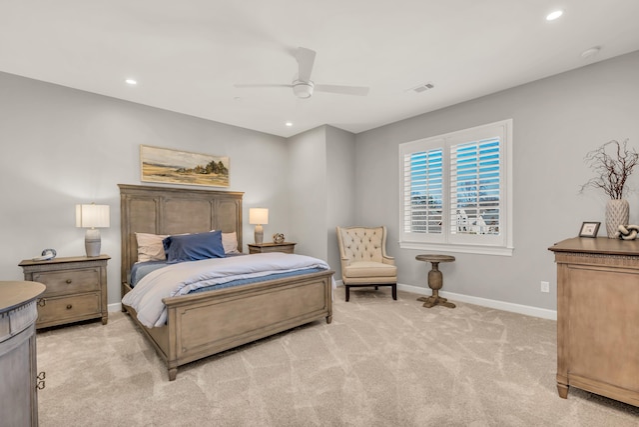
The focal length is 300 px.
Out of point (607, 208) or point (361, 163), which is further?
point (361, 163)

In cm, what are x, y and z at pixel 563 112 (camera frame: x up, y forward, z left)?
(116, 342, -281)

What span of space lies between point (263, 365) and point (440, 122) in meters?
4.06

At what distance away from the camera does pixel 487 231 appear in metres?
4.01

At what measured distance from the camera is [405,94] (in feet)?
13.0

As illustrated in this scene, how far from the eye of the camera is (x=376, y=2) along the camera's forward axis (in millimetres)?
2285

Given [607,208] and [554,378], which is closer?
[554,378]

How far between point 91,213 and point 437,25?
4118 millimetres

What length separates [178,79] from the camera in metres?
3.48

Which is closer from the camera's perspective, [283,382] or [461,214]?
[283,382]

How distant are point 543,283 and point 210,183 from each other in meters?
4.88

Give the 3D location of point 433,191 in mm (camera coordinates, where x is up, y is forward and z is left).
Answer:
(339, 4574, -1764)

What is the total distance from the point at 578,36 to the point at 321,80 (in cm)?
248

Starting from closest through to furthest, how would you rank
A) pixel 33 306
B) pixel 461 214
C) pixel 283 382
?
pixel 33 306 < pixel 283 382 < pixel 461 214

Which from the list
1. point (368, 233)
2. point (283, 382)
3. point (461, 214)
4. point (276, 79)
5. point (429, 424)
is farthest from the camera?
point (368, 233)

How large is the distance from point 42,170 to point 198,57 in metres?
2.38

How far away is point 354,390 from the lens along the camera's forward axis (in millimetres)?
2123

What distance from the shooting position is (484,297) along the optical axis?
4059 millimetres

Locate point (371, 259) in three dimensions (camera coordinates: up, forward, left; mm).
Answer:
(-764, 4934, -872)

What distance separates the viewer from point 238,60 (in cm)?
308

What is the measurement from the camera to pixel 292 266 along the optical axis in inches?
125

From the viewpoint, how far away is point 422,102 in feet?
13.9

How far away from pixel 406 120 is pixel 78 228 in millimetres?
4978
